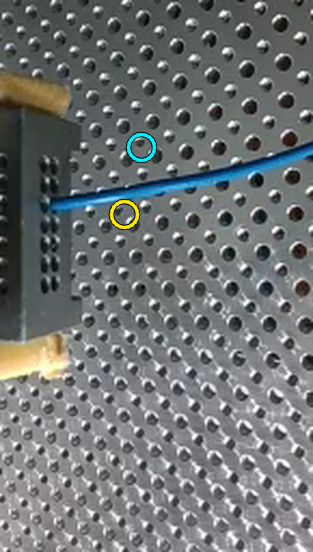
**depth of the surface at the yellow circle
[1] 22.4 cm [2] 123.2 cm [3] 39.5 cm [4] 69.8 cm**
3

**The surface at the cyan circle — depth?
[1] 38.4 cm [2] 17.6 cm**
1

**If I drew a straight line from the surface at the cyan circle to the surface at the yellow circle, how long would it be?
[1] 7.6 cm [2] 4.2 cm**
2

